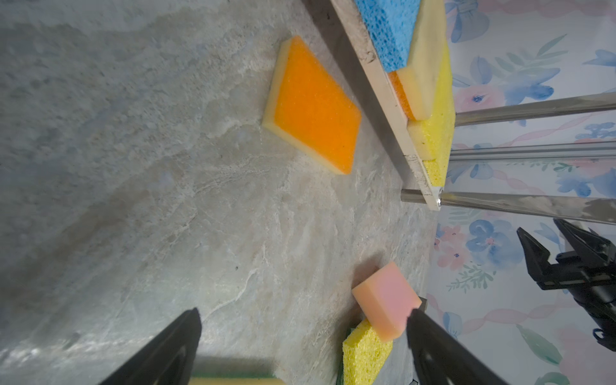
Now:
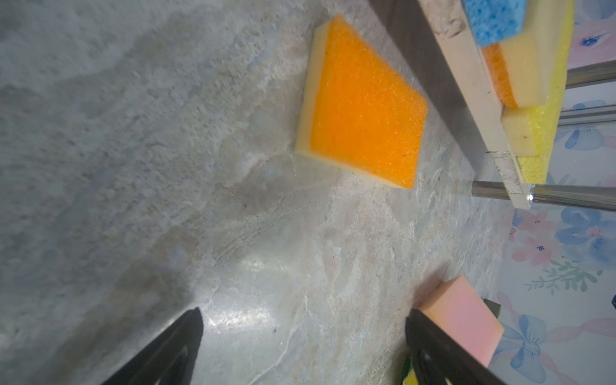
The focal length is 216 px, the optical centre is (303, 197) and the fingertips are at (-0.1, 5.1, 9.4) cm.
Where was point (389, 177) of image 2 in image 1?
[332, 159]
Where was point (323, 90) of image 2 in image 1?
[285, 82]
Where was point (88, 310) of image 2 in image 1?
[92, 204]
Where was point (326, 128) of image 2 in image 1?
[286, 109]
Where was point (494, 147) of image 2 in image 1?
[406, 151]
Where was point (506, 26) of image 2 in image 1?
[397, 60]
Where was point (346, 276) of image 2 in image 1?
[298, 238]
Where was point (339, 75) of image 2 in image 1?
[297, 75]
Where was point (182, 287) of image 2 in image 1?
[166, 207]
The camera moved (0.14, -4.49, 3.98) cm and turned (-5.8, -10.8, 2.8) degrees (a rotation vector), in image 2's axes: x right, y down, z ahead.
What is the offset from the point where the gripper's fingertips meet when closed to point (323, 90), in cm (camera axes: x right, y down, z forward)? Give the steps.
In image 1: (285, 82)
Lens distortion: small, but non-square pixels can throw off triangulation
Estimated depth ≈ 11.8 cm
Right of the camera ≈ 1.1 cm
Down from the camera ≈ -5.5 cm
Offset = (right, down, depth) − fingertips = (1.1, -5.5, 11.8) − (-0.1, 5.1, 9.4) = (1.2, -10.6, 2.4) cm
Is that point where the fingertips would close? no
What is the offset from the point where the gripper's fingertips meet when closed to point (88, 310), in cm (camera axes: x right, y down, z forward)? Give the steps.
In image 1: (92, 204)
Lens distortion: small
Without the rotation = (92, 204) rotated by (5.8, 10.8, -2.8) degrees = (160, 191)
Disparity in y = 191 − 310 = -119 px
Pixels from centre = 191 − 197 = -6 px
Depth = (focal length × move down − pixels from centre × move ahead) ÷ disparity = (216 × (-4.49) − (-6) × 3.98) ÷ (-119) = (-969.84 − (-23.88)) ÷ (-119) = -945.96 ÷ (-119) = 7.9 cm
Right of the camera ≈ -7.9 cm
Down from the camera ≈ 3.9 cm
Offset = (right, down, depth) − fingertips = (-7.9, 3.9, 7.9) − (-0.1, 5.1, 9.4) = (-7.8, -1.2, -1.5) cm
Is that point where the fingertips would close? no
